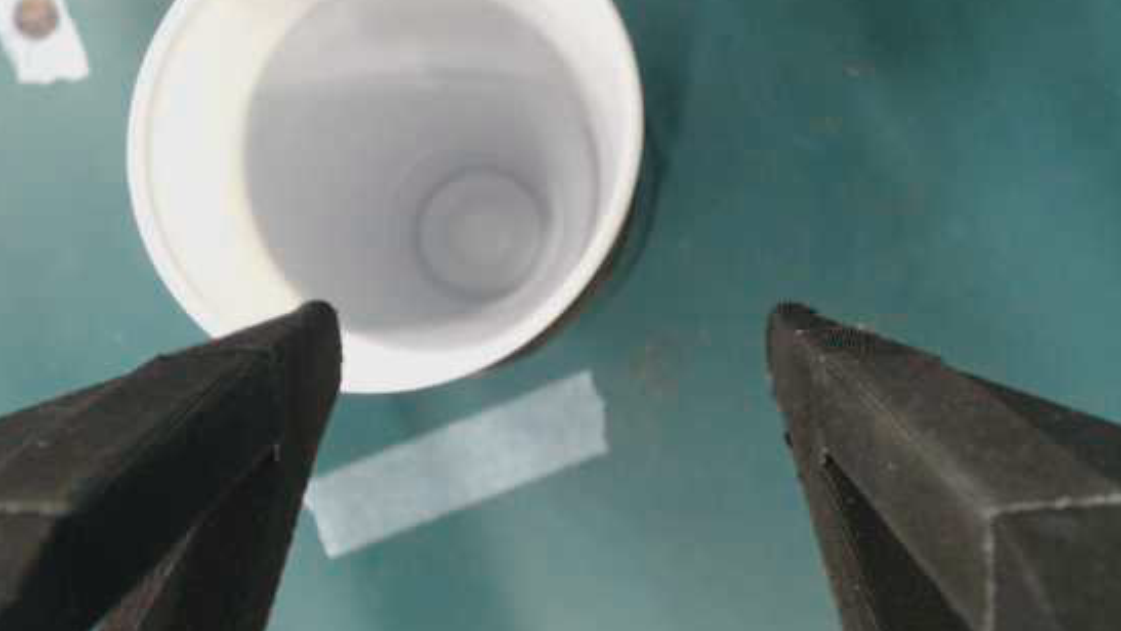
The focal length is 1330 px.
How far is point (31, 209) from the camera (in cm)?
30.0
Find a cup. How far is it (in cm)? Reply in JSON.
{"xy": [386, 140], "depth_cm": 25.7}
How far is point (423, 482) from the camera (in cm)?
29.0
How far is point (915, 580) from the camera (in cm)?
12.4
